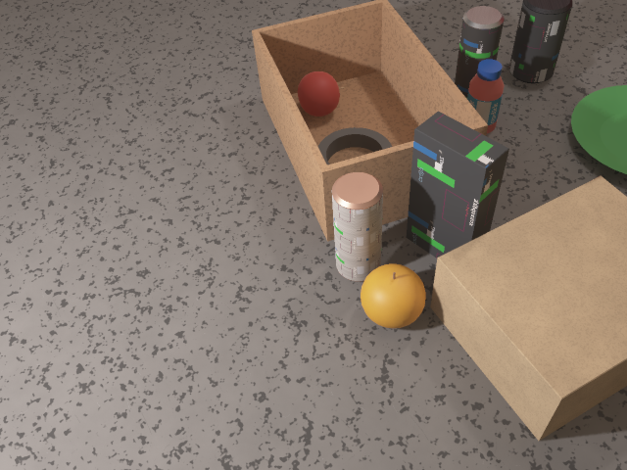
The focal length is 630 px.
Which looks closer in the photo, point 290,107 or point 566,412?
point 566,412

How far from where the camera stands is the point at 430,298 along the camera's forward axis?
0.72m

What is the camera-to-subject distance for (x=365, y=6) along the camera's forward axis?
89.4 centimetres

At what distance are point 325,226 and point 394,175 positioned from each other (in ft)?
0.34

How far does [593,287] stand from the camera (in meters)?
0.60

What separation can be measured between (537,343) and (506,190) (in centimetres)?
29.5

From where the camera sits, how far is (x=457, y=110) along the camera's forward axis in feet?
2.51

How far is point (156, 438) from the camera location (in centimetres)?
63.2

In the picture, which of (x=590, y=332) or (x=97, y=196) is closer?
(x=590, y=332)

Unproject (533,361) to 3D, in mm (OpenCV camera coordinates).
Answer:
(194, 112, 557)

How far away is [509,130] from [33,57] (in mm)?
795

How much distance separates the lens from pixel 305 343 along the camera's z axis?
690mm

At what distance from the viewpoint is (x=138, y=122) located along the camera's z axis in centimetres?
94.9

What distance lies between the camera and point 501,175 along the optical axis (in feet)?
2.09

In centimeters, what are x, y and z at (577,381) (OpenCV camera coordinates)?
(22.7, 12.6, 54.3)

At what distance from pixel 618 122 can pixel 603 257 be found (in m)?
0.34
